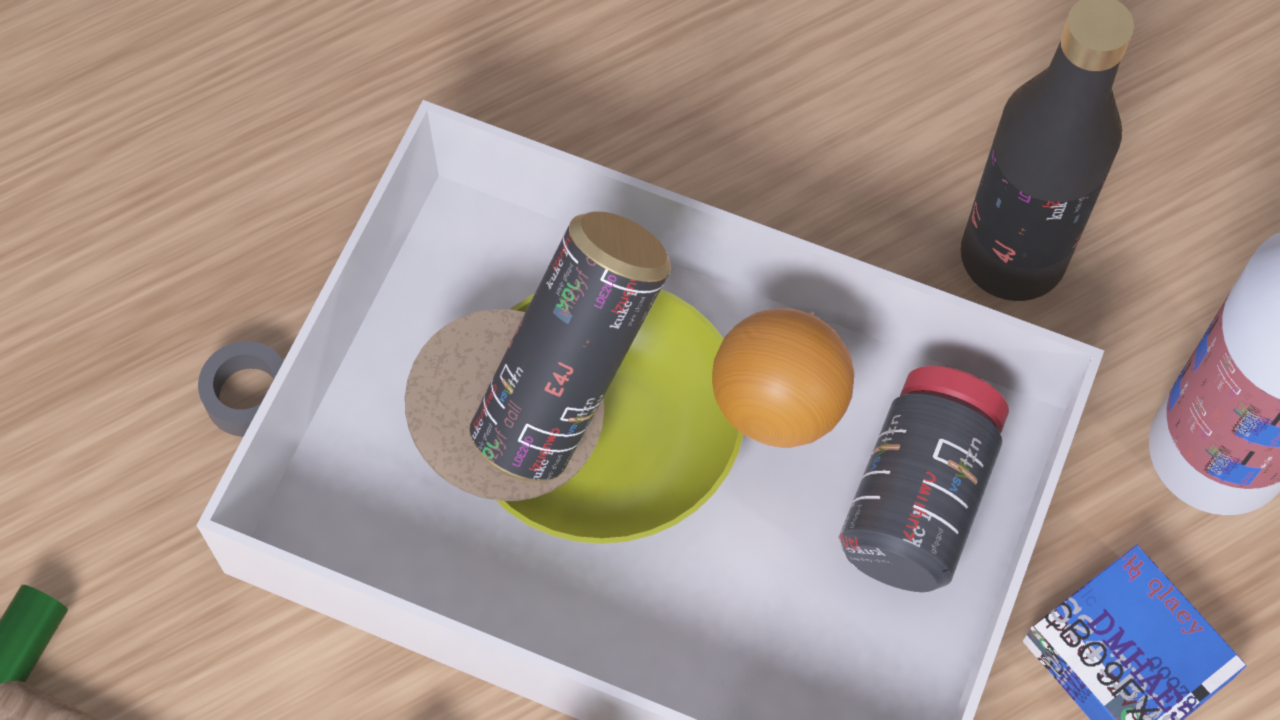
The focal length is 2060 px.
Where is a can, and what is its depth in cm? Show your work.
Location: (569, 345)
Opposite edges: (506, 474), (632, 221)
Size in pixels = sqrt((632 - 506)**2 + (474 - 221)**2) = 283 px
True size ~ 14.0 cm
Distance from the camera = focal length * true size / size in pixels = 2060 * 14.0 / 283 = 101.9 cm
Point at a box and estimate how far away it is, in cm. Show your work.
Location: (1133, 646)
Opposite edges: (1075, 702), (1190, 603)
Size in pixels = sqrt((1190 - 1075)**2 + (702 - 603)**2) = 152 px
True size ~ 7.7 cm
Distance from the camera = focal length * true size / size in pixels = 2060 * 7.7 / 152 = 104.4 cm
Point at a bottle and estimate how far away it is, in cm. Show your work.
Location: (1049, 159)
Opposite edges: (997, 129), (1110, 166)
Size in pixels = sqrt((1110 - 997)**2 + (166 - 129)**2) = 119 px
True size ~ 5.8 cm
Distance from the camera = focal length * true size / size in pixels = 2060 * 5.8 / 119 = 100.4 cm
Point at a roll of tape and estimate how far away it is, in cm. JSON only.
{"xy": [223, 370], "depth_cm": 110.4}
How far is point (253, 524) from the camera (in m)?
1.071
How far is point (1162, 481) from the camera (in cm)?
109.3
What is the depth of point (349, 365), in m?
1.115
